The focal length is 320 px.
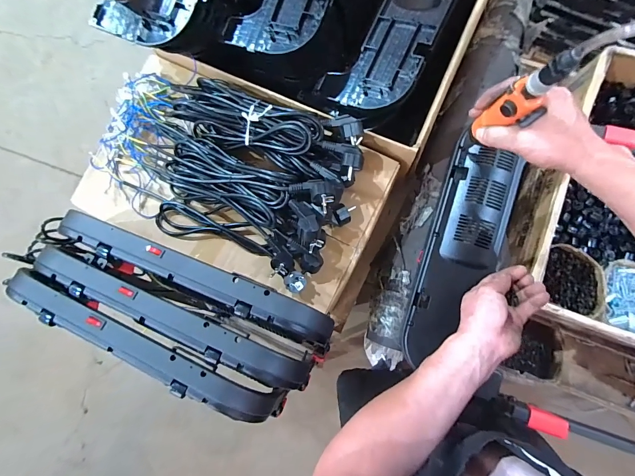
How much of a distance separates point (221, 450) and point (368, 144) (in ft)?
5.747

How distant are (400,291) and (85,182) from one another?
0.637 meters

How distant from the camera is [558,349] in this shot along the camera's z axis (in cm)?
69.4

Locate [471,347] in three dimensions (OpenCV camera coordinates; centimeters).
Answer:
(20.5, 14.6, 43.0)

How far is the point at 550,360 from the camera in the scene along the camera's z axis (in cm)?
69.9

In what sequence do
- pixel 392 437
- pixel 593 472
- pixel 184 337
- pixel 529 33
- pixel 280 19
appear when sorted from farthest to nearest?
1. pixel 593 472
2. pixel 529 33
3. pixel 280 19
4. pixel 184 337
5. pixel 392 437

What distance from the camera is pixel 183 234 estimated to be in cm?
60.0

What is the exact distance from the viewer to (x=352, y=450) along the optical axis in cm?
39.9

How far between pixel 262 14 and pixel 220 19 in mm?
74

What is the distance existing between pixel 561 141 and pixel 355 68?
0.359 meters

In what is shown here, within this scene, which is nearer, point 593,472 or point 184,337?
point 184,337

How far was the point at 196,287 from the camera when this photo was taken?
18.44 inches

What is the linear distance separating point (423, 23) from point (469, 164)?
0.256 metres

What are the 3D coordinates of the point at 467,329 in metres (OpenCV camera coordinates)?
(0.206, 0.125, 0.441)

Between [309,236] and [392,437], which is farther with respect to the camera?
[309,236]

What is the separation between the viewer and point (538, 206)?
25.44 inches

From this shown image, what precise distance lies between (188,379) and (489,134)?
527 mm

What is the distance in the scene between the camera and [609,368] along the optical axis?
75.0 centimetres

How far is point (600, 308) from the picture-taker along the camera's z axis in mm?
654

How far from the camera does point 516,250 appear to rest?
2.185 ft

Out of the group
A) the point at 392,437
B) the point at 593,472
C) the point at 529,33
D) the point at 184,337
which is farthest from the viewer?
the point at 593,472

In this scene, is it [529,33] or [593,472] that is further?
[593,472]

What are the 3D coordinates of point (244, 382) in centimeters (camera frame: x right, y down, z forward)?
(-11.2, 22.0, 49.0)
